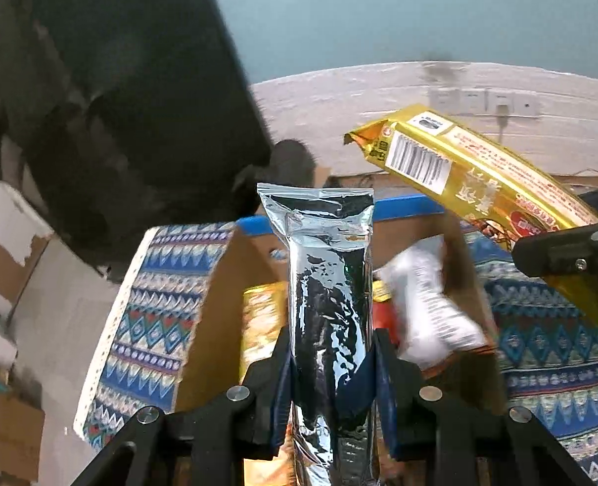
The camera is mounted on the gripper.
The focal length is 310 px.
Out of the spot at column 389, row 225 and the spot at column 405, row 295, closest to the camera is the spot at column 405, row 295.
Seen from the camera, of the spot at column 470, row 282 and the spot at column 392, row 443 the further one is the spot at column 470, row 282.
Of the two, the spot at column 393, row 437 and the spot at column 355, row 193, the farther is the spot at column 355, row 193.
